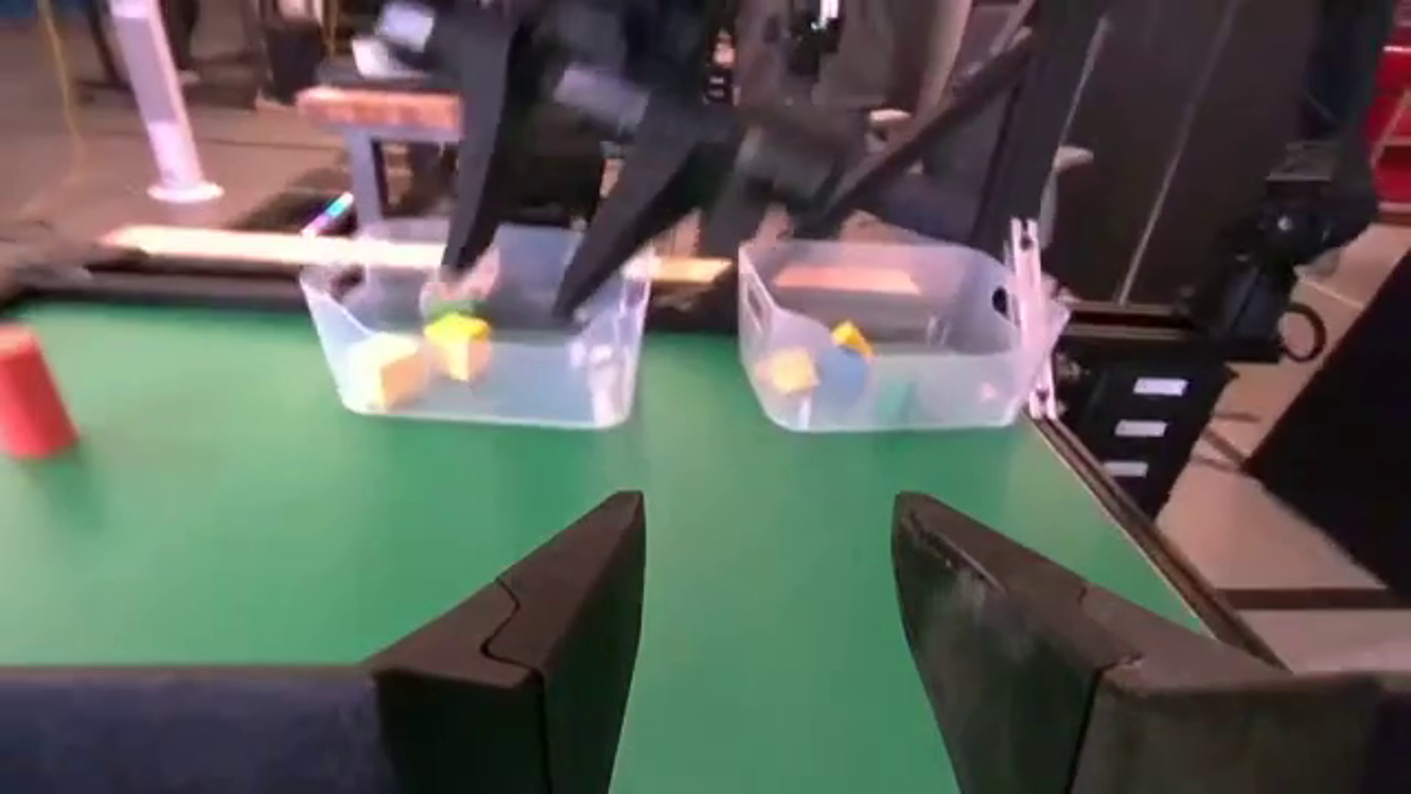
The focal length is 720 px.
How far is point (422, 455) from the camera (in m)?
0.399
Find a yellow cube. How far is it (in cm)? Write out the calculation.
Position in the image: (457, 362)
Opposite edges: (433, 347), (490, 347)
Apparent span = 490 − 433 = 57 px
Physical span ≈ 3.3 cm
Depth = focal length × physical span ÷ apparent span = 720 × 3.3 ÷ 57 = 41.7 cm
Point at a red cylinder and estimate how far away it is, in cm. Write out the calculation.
Position in the image: (36, 428)
Opposite edges: (38, 342), (38, 457)
Apparent span = 457 − 342 = 115 px
Physical span ≈ 6.1 cm
Depth = focal length × physical span ÷ apparent span = 720 × 6.1 ÷ 115 = 38.2 cm
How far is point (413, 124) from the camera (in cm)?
139.9
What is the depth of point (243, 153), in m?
3.856
